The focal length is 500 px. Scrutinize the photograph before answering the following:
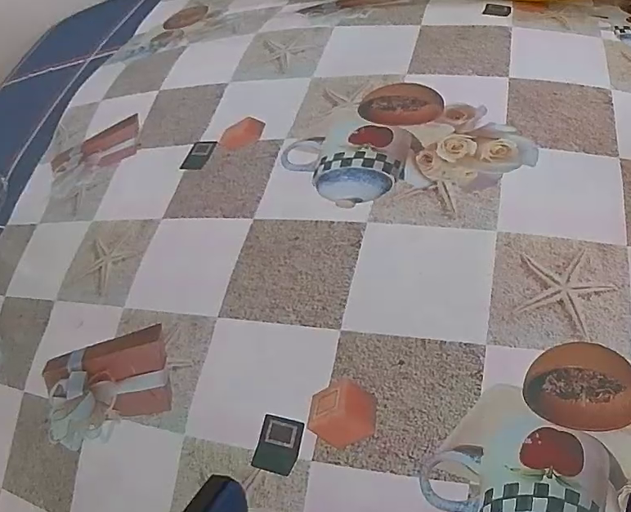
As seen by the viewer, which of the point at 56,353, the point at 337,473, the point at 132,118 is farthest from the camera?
the point at 132,118

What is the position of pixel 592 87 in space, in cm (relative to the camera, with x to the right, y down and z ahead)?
(16.7, -11.4, 27.1)

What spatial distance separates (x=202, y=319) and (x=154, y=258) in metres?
0.06

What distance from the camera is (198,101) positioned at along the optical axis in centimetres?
36.2

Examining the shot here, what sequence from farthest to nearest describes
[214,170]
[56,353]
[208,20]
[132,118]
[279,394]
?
[208,20]
[132,118]
[214,170]
[56,353]
[279,394]

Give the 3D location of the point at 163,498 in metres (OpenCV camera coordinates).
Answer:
(-0.076, 0.108, 0.210)

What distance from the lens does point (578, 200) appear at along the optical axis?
0.23 m

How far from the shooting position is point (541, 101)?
275 mm

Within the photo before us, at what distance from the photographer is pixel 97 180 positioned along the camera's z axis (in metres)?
0.35

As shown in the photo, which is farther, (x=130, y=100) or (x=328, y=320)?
(x=130, y=100)

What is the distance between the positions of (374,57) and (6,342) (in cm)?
31.8

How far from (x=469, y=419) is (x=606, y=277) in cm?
9.4

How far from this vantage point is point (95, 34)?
1.762ft

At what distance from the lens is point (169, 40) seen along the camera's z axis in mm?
438

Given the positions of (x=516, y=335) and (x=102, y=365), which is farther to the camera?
(x=102, y=365)

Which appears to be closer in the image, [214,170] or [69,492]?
[69,492]

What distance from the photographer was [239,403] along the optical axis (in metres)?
0.22

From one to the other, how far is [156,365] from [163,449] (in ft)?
0.15

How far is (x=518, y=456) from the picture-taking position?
0.17 metres

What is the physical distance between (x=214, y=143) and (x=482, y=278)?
201 mm

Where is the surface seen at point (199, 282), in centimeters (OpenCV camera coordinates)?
(-6.3, 1.3, 26.9)

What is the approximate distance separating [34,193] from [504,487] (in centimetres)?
40.6

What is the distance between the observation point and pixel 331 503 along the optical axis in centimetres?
18.7
